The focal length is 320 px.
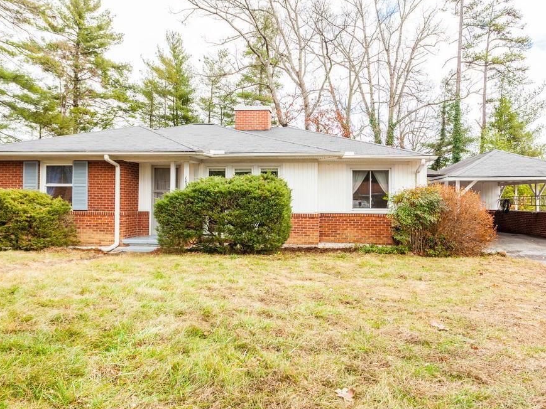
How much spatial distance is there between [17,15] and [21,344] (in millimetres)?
10352

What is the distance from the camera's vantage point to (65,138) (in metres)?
10.4

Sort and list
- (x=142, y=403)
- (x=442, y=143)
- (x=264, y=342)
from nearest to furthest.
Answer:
(x=142, y=403)
(x=264, y=342)
(x=442, y=143)

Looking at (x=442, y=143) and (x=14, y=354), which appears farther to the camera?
(x=442, y=143)

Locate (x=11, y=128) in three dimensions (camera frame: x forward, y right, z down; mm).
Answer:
(17102, -14277, -4137)

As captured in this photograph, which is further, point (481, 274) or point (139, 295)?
point (481, 274)

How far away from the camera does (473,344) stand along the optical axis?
10.4ft

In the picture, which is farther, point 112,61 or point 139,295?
point 112,61

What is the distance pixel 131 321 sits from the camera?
339cm

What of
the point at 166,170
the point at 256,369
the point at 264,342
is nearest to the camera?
the point at 256,369

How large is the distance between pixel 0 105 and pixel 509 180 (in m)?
22.8

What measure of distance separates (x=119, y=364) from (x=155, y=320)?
885 millimetres

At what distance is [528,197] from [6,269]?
763 inches

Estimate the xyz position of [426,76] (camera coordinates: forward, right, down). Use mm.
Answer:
(22215, 10455, -8754)

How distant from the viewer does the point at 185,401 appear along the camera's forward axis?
2.17 meters

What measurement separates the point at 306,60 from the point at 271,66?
102 inches

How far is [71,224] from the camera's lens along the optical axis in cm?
920

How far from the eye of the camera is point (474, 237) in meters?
8.80

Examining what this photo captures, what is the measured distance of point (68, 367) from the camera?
8.01ft

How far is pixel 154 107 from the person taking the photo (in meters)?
23.5

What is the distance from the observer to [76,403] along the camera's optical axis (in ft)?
6.79

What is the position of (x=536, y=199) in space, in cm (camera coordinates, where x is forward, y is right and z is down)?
(1420, 1140, -21)

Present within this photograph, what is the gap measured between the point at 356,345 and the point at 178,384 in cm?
165
